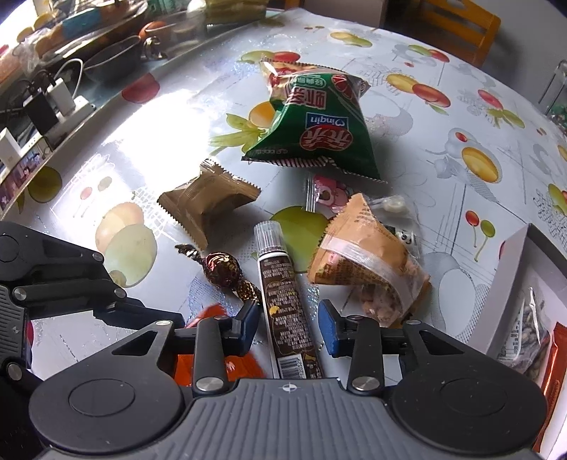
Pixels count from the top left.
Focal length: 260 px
Who is nearer to the camera, the pink sweet at pixel (326, 193) or the taped tan bag at pixel (368, 262)? Answer in a sentence.
Answer: In the depth comparison of the pink sweet at pixel (326, 193) and the taped tan bag at pixel (368, 262), the closer one is the taped tan bag.
How far into the scene is the brown packet at pixel (205, 201), counting from the camera? (Unit: millimetres) Answer in a sentence.
Answer: The distance from the camera to the brown packet at pixel (205, 201) is 177 mm.
how far away is the foil-wrapped candy at pixel (223, 270) from the camera in this shot
(Unit: millimetres) Answer in a sentence.
Answer: The foil-wrapped candy at pixel (223, 270) lies at roughly 173 mm from the camera.
Estimate how far from the lens the white box at pixel (510, 279) is. (Unit: millimetres) Answer in a sentence.
Answer: The distance from the camera to the white box at pixel (510, 279) is 140 mm.
So how far away from us is the green chip bag at pixel (319, 127) in this picture? (Unit: millimetres) Answer in a sentence.
Answer: The camera sees the green chip bag at pixel (319, 127) at a depth of 176 mm.
Tell me the distance from the viewpoint to the dark chocolate tube at pixel (283, 311). (Unit: millimetres) Answer in a sentence.
Answer: From the viewpoint of this photo, the dark chocolate tube at pixel (283, 311) is 156 mm away.
